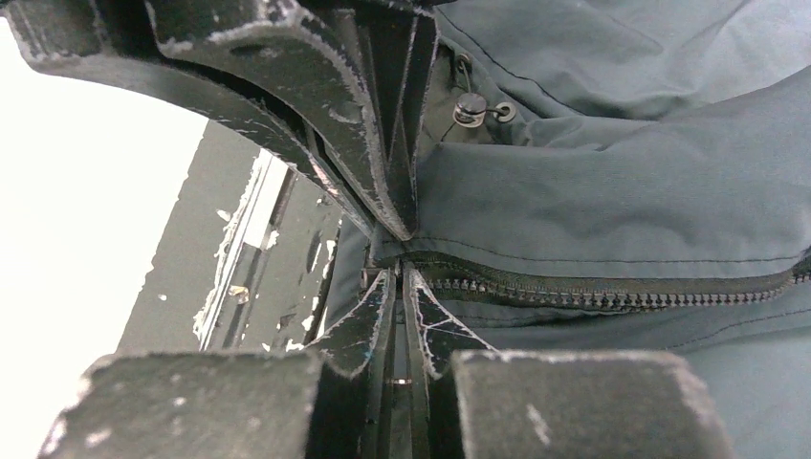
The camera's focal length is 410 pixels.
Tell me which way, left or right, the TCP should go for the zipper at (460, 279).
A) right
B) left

A

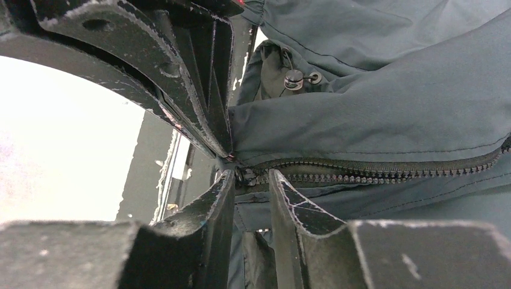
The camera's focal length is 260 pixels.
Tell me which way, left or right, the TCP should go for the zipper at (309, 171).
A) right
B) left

A

